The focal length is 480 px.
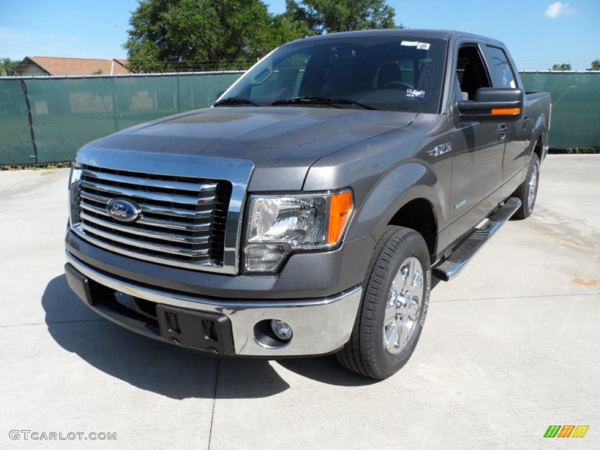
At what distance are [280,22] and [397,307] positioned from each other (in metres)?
33.8

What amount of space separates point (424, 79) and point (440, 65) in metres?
0.16

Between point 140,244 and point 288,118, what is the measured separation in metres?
1.06

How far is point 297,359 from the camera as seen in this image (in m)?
2.85

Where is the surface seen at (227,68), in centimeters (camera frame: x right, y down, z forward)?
(-423, -920, 2836)

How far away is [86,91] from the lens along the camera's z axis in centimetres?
1017

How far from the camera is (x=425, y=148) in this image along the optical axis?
2.61 m

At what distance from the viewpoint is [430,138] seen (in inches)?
105

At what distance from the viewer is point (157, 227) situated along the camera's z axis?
7.09ft

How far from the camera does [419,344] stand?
2.97 metres

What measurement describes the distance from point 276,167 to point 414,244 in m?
0.93

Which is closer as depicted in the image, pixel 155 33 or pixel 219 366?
pixel 219 366

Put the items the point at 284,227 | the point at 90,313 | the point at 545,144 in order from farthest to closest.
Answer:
the point at 545,144 → the point at 90,313 → the point at 284,227

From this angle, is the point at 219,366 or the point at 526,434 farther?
the point at 219,366

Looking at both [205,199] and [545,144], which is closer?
[205,199]

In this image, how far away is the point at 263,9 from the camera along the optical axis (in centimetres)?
3017

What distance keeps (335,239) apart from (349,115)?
0.98 m

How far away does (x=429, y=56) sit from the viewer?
10.3ft

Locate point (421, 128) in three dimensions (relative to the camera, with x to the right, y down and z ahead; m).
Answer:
(0.67, -0.53, 2.67)

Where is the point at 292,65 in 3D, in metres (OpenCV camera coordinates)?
(-0.06, -1.21, 3.68)

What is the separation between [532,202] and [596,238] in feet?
3.28

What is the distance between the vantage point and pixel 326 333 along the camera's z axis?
6.81 feet

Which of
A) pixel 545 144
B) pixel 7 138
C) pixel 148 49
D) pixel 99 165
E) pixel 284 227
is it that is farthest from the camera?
pixel 148 49
